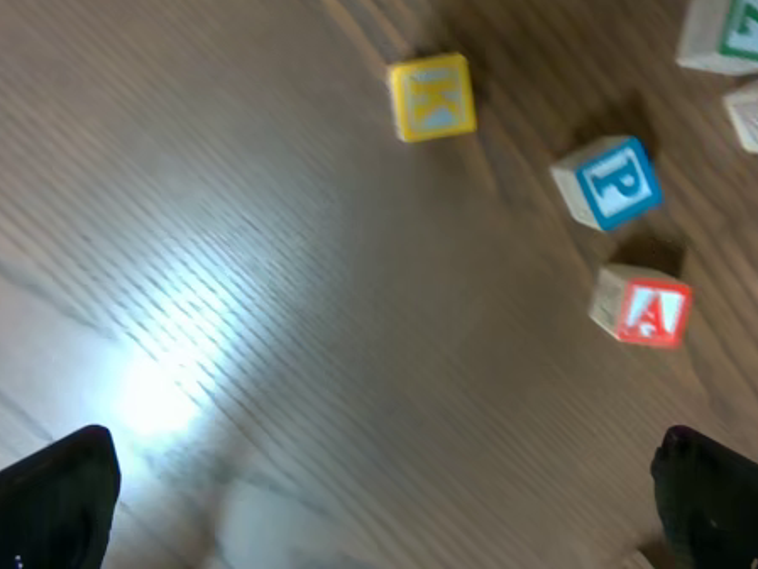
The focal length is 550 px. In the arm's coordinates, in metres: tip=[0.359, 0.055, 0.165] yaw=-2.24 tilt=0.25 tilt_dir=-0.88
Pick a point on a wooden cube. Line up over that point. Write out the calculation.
Wooden cube: pixel (743, 16)
Where the gripper would land: (359, 261)
Offset right in the picture: about 0.151 m
Offset up in the picture: about 0.107 m
Picture right, in the arm's axes = (cos(yaw), sin(yaw)) = (cos(-2.24), sin(-2.24)) = (-0.620, -0.784)
Picture up, in the arm's axes = (-sin(yaw), cos(yaw)) = (0.784, -0.620)
Move = offset right * picture right + offset up * picture up = 0.151 * (-0.620, -0.784) + 0.107 * (0.784, -0.620) = (-0.010, -0.185) m
Goal = tip + move = (0.359, 0.055) + (-0.010, -0.185) = (0.349, -0.130) m
Length of the move = sqrt((-0.010)^2 + (-0.185)^2) = 0.185 m
Already lined up (within 0.02 m)? 0.185 >= 0.02, so no
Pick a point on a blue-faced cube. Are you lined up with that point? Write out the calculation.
Blue-faced cube: pixel (604, 176)
Where the gripper would land: (359, 261)
Offset right in the picture: about 0.101 m
Offset up in the picture: about 0.043 m
Picture right, in the arm's axes = (cos(yaw), sin(yaw)) = (cos(-2.24), sin(-2.24)) = (-0.620, -0.784)
Picture up, in the arm's axes = (-sin(yaw), cos(yaw)) = (0.784, -0.620)
Move = offset right * picture right + offset up * picture up = 0.101 * (-0.620, -0.784) + 0.043 * (0.784, -0.620) = (-0.029, -0.106) m
Goal = tip + move = (0.359, 0.055) + (-0.029, -0.106) = (0.330, -0.051) m
Length of the move = sqrt((-0.029)^2 + (-0.106)^2) = 0.110 m
Lined up (within 0.02 m)? 0.110 >= 0.02, so no
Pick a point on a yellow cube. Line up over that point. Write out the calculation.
Yellow cube: pixel (428, 80)
Where the gripper would land: (359, 261)
Offset right in the picture: about 0.026 m
Offset up in the picture: about 0.080 m
Picture right, in the arm's axes = (cos(yaw), sin(yaw)) = (cos(-2.24), sin(-2.24)) = (-0.620, -0.784)
Picture up, in the arm's axes = (-sin(yaw), cos(yaw)) = (0.784, -0.620)
Move = offset right * picture right + offset up * picture up = 0.026 * (-0.620, -0.784) + 0.080 * (0.784, -0.620) = (0.047, -0.070) m
Goal = tip + move = (0.359, 0.055) + (0.047, -0.070) = (0.406, -0.015) m
Length of the move = sqrt(0.047^2 + (-0.070)^2) = 0.084 m
Already lined up (within 0.02 m)? 0.084 >= 0.02, so no
